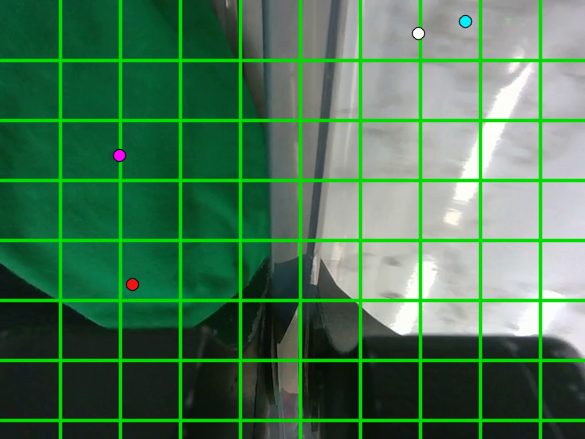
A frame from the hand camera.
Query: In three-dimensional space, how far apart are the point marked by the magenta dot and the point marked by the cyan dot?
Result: Straight line: 14.4 cm.
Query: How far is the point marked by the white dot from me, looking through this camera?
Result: That's 12.7 cm.
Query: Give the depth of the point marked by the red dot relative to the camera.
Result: 17.8 cm, roughly.
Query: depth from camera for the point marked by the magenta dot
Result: About 15.3 cm from the camera.
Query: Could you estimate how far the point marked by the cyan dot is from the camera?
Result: Roughly 12.1 cm from the viewpoint.
